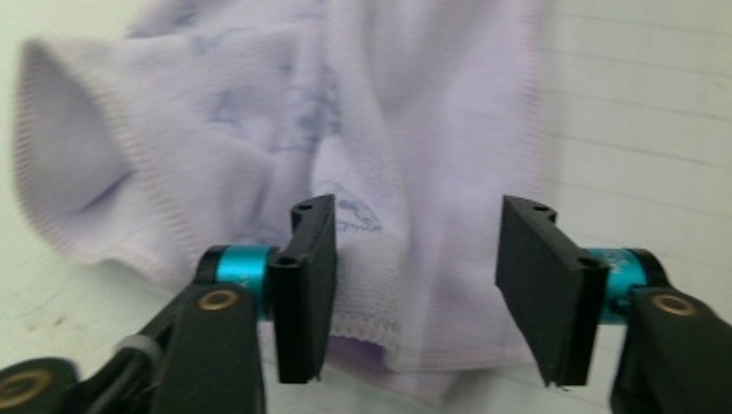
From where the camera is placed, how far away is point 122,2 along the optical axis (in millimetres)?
225

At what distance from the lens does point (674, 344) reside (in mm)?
59

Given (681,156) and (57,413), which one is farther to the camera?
(681,156)

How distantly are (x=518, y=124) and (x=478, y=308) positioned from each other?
0.07 metres

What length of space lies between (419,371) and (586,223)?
8.6 cm

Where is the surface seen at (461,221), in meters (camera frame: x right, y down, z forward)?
(0.037, 0.006, 0.161)

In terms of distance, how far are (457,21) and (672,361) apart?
15.9 cm

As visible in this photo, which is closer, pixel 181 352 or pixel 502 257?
pixel 181 352

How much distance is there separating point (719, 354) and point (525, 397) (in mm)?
102

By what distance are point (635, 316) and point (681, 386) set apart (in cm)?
1.6

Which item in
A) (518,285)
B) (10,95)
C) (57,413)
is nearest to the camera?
(57,413)

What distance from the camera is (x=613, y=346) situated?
0.460 feet

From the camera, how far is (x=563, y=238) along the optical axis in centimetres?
8.2

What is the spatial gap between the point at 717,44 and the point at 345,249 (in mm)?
178

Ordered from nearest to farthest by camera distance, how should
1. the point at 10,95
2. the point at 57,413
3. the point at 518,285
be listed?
the point at 57,413, the point at 518,285, the point at 10,95

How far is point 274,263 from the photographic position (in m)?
0.08

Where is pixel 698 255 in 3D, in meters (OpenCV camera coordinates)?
(0.124, 0.018, 0.148)

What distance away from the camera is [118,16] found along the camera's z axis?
0.22 metres

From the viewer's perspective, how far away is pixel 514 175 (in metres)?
0.16

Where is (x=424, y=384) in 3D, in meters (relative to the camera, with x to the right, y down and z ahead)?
(0.022, 0.066, 0.151)

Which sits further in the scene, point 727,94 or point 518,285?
point 727,94

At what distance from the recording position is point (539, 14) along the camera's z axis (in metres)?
0.18

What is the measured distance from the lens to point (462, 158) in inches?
6.57
